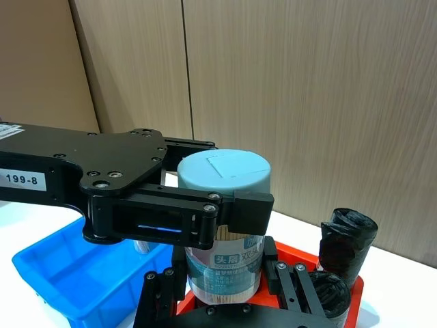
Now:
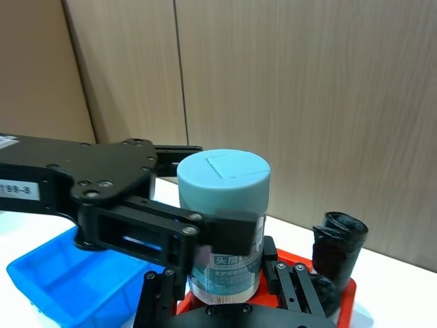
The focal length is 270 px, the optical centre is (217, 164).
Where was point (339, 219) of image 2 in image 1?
[347, 216]
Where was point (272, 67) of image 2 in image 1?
[280, 59]
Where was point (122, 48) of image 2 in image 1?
[127, 39]
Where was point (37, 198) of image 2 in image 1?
[45, 189]
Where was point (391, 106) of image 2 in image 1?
[403, 100]
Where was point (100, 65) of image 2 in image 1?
[104, 57]
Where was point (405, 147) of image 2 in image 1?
[416, 143]
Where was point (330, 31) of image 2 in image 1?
[341, 22]
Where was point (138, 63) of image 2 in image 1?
[144, 55]
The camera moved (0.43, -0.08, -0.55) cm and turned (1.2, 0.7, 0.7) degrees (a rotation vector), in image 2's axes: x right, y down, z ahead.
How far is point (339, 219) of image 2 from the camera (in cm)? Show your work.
In image 1: (347, 216)
Lens distortion: small
Without the rotation = (347, 216) rotated by (-1.2, -0.7, -0.7) degrees = (344, 220)
Parallax in x = 344 - 339 = 5 px, too small to triangulate
Depth ~ 30.7 cm
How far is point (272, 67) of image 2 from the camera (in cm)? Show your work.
In image 1: (280, 59)
Lens distortion: small
Without the rotation = (280, 59) rotated by (-1.2, -0.7, -0.7) degrees = (275, 65)
Parallax in x = 275 - 272 = 3 px, too small to triangulate
Depth ~ 46.5 cm
